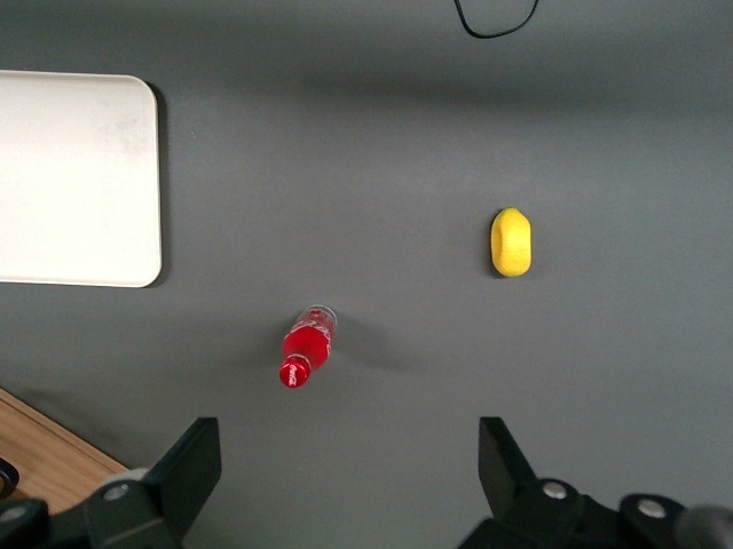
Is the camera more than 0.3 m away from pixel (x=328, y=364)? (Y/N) Y
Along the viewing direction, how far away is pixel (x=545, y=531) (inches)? 3.3 in
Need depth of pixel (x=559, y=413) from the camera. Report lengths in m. 0.623 m
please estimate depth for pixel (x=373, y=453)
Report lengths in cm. 63.3 cm
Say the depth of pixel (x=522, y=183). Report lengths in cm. 57.5 cm
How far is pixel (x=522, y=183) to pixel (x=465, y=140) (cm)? 9.4 cm
